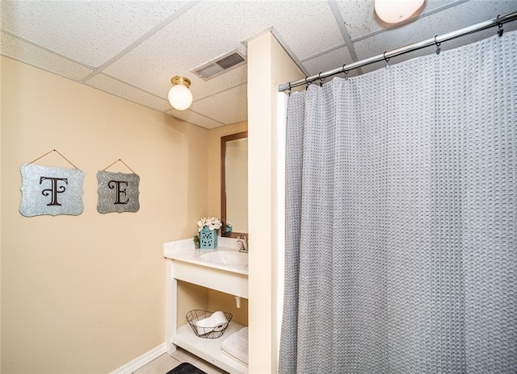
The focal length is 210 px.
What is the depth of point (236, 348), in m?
1.668
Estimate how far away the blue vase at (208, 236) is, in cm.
223.4
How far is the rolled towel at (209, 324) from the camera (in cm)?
196.8
